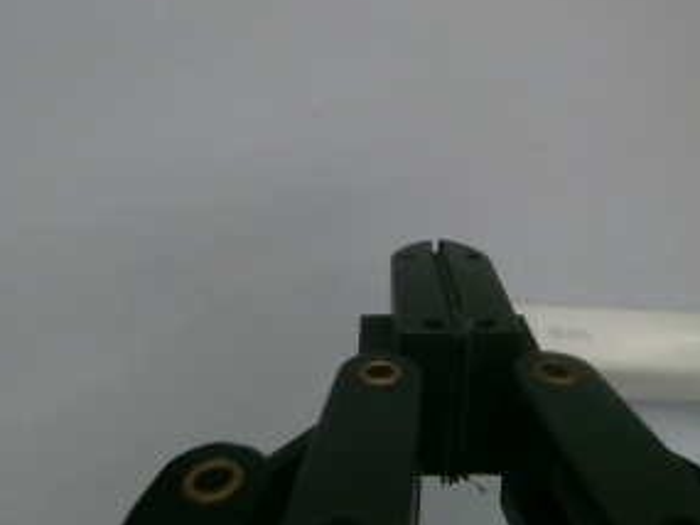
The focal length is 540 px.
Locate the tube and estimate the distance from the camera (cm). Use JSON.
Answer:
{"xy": [676, 356], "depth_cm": 13.5}

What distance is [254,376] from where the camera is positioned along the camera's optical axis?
0.147 metres

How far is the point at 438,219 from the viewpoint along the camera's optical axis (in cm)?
18.3

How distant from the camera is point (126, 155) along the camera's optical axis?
0.637 ft

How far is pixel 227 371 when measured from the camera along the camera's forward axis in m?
0.148

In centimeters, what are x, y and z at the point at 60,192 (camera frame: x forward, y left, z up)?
(18.3, 9.7, 2.4)

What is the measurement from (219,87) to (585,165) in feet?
0.492

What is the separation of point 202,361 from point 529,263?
4.17 inches

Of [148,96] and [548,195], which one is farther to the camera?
[148,96]

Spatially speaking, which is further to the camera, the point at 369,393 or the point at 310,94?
the point at 310,94

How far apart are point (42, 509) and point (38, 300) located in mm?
59

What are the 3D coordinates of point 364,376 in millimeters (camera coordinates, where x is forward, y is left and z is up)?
(72, -2, -15)

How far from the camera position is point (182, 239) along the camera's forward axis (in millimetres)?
173

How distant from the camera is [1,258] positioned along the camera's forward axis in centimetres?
16.6

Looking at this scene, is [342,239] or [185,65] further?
[185,65]

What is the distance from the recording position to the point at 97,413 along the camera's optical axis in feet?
0.458

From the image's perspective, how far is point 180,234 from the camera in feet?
0.573

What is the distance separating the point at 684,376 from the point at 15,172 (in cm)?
21.7
